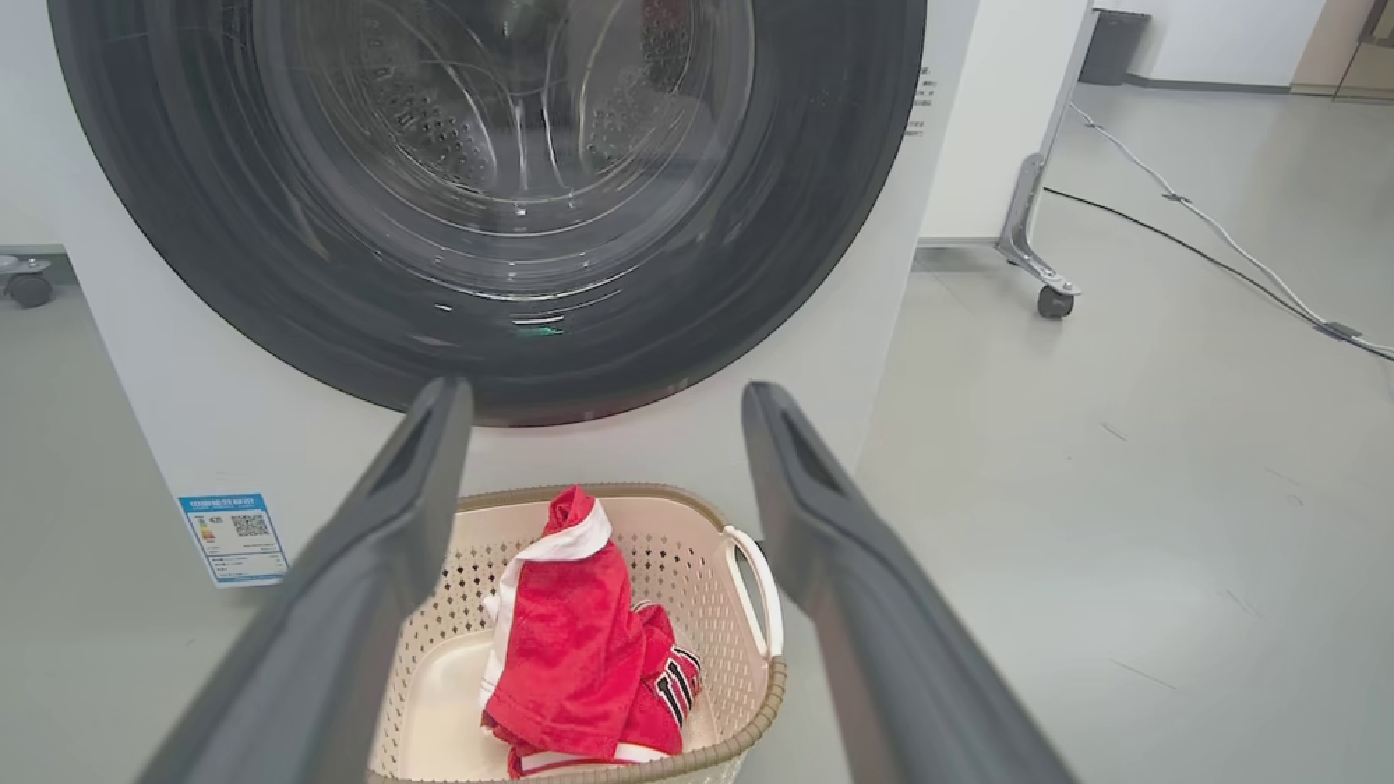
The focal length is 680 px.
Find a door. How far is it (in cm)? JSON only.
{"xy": [484, 77], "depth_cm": 43.5}
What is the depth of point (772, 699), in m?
0.404
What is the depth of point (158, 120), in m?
0.367
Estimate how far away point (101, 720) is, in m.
0.520
